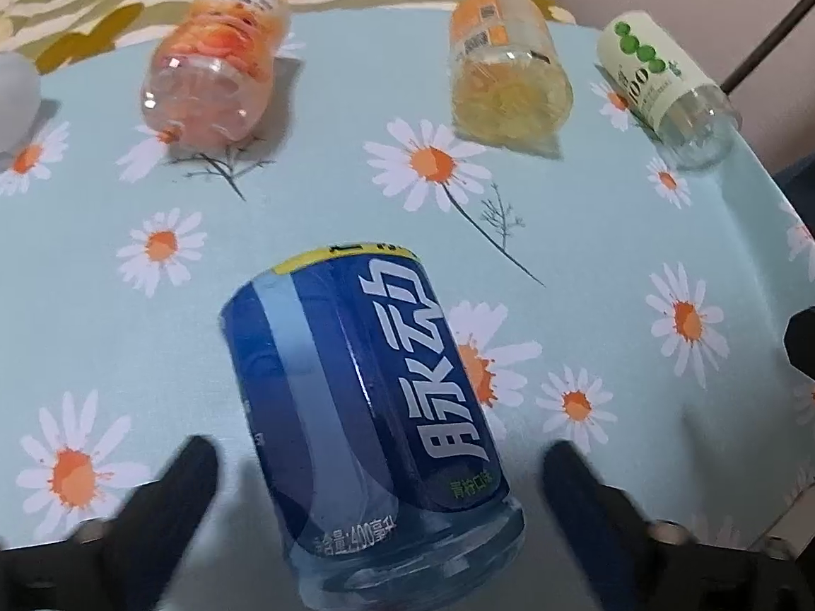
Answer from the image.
Operator: Can I get the width of the glossy blue cylindrical cup @ (372,428)?
Robot: 54 mm
